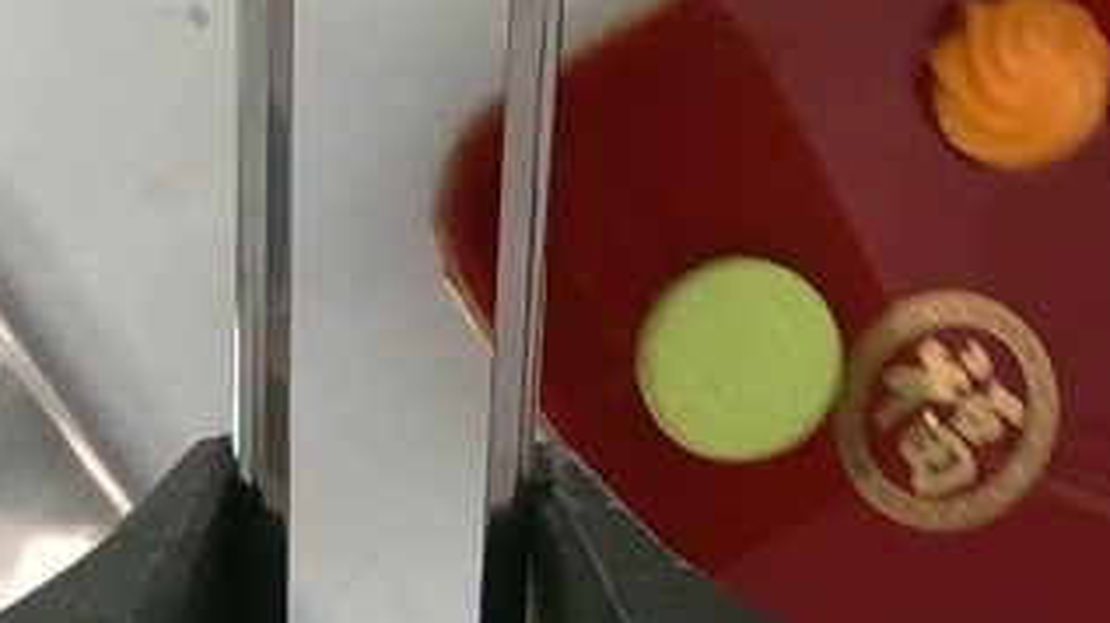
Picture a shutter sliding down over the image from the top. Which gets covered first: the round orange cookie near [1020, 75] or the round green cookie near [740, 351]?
The round orange cookie.
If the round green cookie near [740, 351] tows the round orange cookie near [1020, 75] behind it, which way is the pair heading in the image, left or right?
Left.
